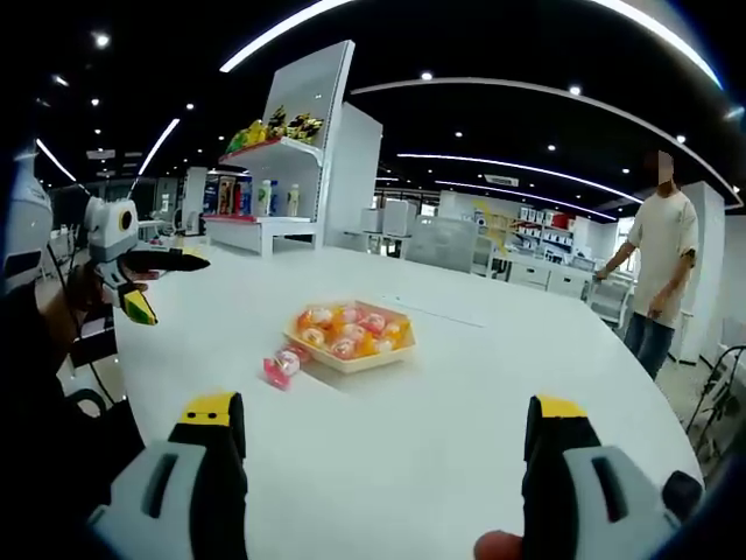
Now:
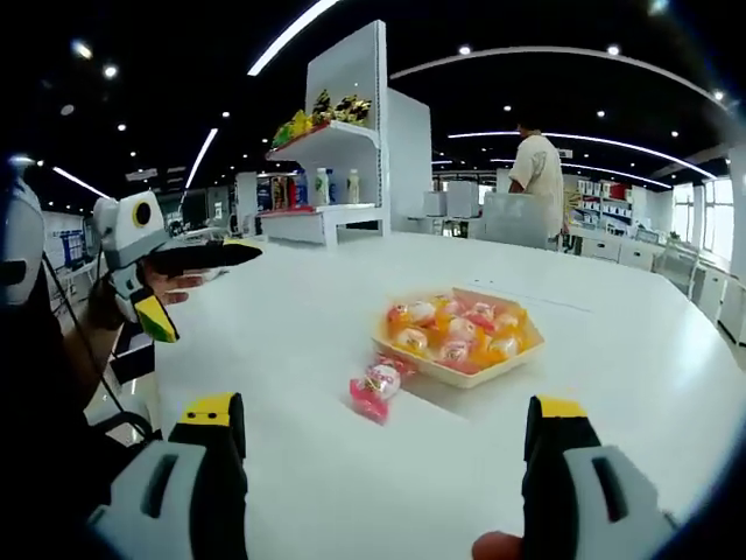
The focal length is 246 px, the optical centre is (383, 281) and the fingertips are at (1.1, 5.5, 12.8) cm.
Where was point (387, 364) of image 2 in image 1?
[291, 351]
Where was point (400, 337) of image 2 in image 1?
[304, 334]
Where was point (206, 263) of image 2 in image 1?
[167, 266]
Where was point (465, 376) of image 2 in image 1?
[341, 362]
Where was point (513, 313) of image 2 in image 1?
[398, 322]
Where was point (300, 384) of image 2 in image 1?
[229, 362]
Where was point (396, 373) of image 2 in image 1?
[296, 357]
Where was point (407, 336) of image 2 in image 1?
[308, 333]
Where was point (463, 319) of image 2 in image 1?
[356, 324]
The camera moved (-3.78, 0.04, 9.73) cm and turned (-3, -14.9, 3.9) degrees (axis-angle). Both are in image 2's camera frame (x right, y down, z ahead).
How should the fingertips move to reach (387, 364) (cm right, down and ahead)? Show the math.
Match in image 1: (291, 351)
Lens distortion: too large to triangulate
Estimated depth ≈ 23.2 cm
Right of the camera ≈ 0.4 cm
Down from the camera ≈ 8.1 cm
From the fingertips = (right, down, depth) − fingertips = (0.4, 8.1, 23.2) − (1.1, 5.5, 12.8) = (-0.7, 2.6, 10.4) cm
If I closed now, would that point be between the fingertips? no
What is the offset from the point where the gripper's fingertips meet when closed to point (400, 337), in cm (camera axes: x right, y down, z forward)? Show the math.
Match in image 1: (304, 334)
Lens distortion: too large to triangulate
Estimated depth ≈ 26.9 cm
Right of the camera ≈ 1.9 cm
Down from the camera ≈ 6.3 cm
From the fingertips = (right, down, depth) − fingertips = (1.9, 6.3, 26.9) − (1.1, 5.5, 12.8) = (0.8, 0.8, 14.1) cm
If I closed now, would that point be between the fingertips? no
